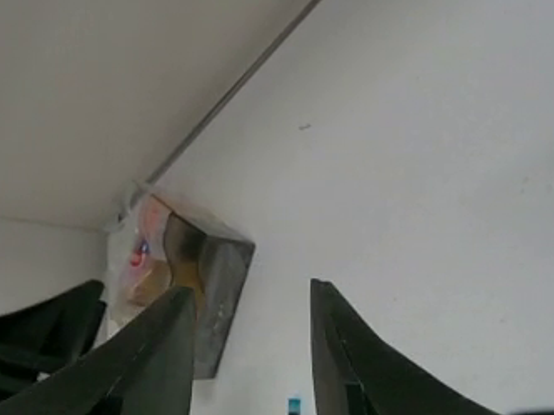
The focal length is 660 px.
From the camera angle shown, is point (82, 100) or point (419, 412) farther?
point (82, 100)

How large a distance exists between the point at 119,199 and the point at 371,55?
0.558 m

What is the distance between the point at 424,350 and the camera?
0.456 metres

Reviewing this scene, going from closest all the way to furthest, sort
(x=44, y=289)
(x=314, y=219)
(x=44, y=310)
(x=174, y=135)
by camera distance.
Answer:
(x=44, y=310)
(x=314, y=219)
(x=174, y=135)
(x=44, y=289)

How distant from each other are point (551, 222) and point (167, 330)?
335 millimetres

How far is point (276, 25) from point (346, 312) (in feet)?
2.086

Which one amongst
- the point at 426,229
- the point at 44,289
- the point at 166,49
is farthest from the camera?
the point at 44,289

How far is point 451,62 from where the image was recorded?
486mm

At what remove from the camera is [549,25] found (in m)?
0.419

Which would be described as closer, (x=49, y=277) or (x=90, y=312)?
(x=90, y=312)

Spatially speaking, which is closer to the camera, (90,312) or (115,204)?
(90,312)

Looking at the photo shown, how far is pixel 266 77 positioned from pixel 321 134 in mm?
140

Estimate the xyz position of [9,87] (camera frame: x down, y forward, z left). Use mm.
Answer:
(-139, 758, 309)

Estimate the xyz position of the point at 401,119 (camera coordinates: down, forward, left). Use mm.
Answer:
(-70, 522, -98)

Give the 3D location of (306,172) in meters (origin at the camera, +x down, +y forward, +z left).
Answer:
(-0.033, 0.620, -0.027)

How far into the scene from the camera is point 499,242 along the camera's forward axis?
0.421 metres

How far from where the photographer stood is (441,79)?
0.493 metres

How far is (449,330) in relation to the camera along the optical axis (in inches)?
17.35

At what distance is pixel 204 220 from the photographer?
706 mm

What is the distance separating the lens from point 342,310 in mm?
122

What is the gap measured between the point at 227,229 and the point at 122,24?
0.242 metres

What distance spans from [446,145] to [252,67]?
341 millimetres

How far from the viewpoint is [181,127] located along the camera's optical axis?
2.833 ft
